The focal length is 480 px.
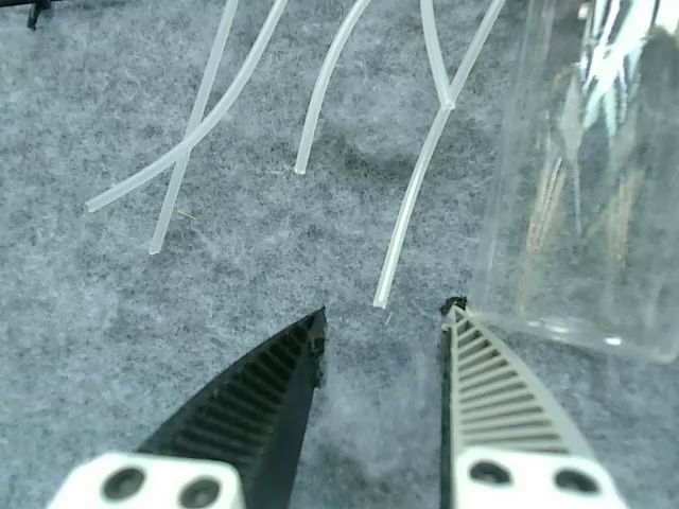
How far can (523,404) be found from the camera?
91 millimetres

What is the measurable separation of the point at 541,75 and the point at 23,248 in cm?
16.4

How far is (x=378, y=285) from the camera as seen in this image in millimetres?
135

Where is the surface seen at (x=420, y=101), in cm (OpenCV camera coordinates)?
(2.3, -4.3, 13.5)

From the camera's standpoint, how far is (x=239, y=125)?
0.470 ft

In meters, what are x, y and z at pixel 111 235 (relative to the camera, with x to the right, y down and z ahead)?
(-0.070, -0.005, 0.149)

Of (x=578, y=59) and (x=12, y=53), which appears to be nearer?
(x=578, y=59)

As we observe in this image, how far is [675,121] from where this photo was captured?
12.5 cm

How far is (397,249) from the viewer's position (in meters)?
0.135

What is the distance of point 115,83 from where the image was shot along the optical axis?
0.496 ft

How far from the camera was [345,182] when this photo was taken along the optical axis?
0.138 meters

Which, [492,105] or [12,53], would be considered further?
[12,53]

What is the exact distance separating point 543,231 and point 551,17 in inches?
2.31

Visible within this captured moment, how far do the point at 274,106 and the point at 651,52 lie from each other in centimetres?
10.4

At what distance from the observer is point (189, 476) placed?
7.3 centimetres

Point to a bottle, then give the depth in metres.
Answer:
(584,190), 0.127 metres

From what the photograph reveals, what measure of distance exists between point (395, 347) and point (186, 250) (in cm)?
6.8
